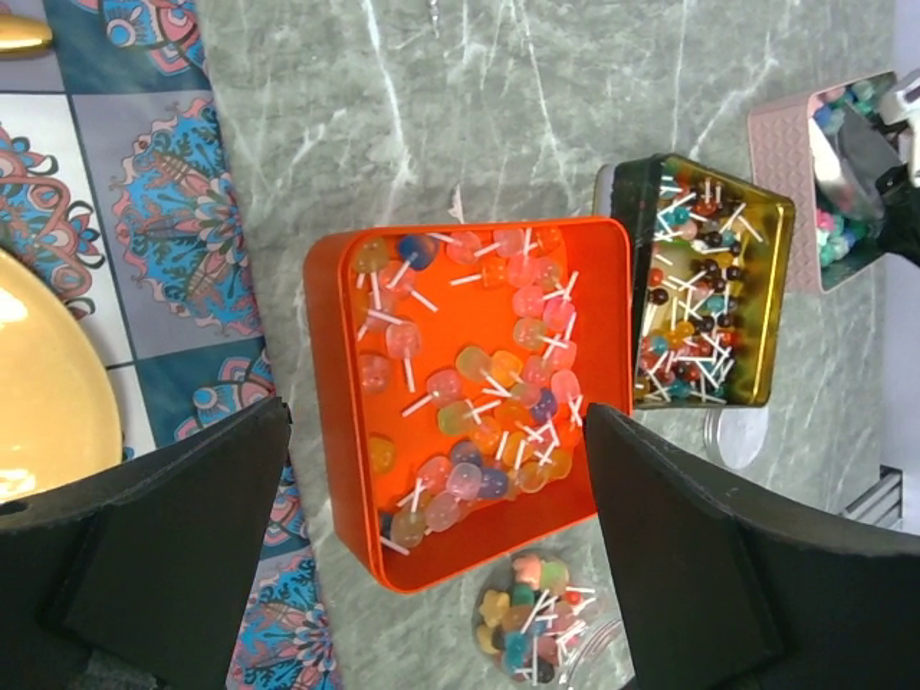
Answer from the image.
Can you tell me the distance from the gripper's fingers to the orange tray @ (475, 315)?

20.6cm

In which direction and by how much should the end effector translate sideways to align with the gold knife?

16.5cm to the left

Still short of the gold knife after the jaws advance 30cm straight ahead? Answer yes or no.

no

